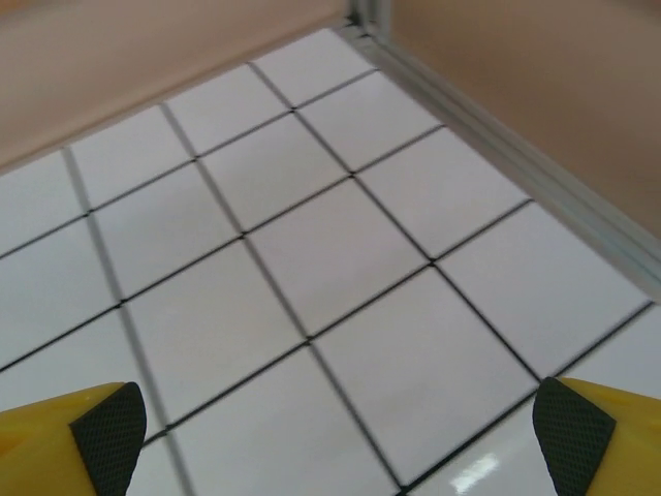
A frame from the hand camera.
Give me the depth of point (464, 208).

307 mm

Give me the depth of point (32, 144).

396 mm

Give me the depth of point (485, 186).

316 mm

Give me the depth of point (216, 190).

342 mm

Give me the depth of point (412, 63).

404 mm

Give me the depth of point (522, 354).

246 mm

